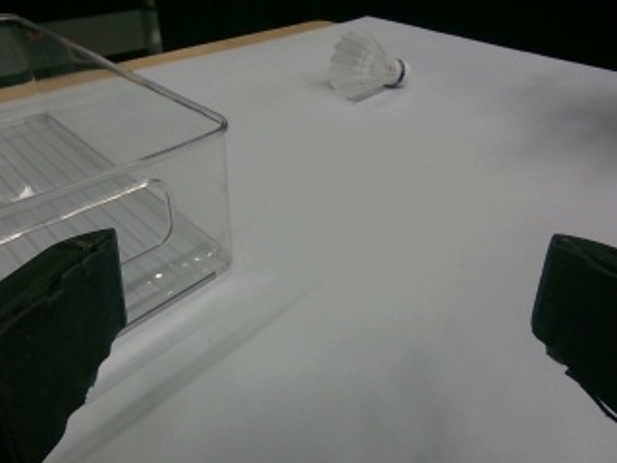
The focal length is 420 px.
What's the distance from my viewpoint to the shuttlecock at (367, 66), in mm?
Approx. 396 millimetres
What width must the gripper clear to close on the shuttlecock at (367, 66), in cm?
Approx. 6.3 centimetres
